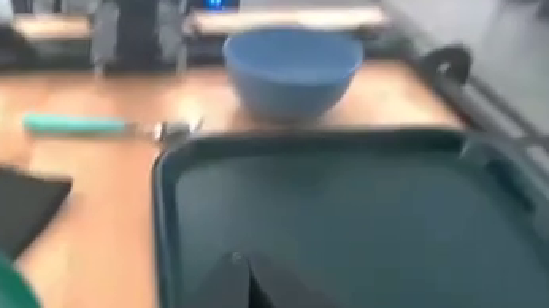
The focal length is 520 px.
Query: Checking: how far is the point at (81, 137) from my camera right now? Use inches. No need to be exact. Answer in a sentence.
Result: In camera coordinates, the point at (81, 137) has a depth of 21 inches.
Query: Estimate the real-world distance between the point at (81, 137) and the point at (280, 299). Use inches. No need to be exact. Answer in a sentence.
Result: The 3D distance between the point at (81, 137) and the point at (280, 299) comes to 20 inches.
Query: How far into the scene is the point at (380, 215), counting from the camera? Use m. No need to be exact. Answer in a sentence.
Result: The range from the camera to the point at (380, 215) is 0.48 meters.
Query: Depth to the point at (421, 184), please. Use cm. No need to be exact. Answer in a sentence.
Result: Seen from the camera, the point at (421, 184) lies at a depth of 52 centimeters.
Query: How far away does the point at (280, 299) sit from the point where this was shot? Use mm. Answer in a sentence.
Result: The point at (280, 299) appears at a camera distance of 81 millimeters.
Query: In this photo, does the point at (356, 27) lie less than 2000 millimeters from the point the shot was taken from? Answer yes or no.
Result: Yes
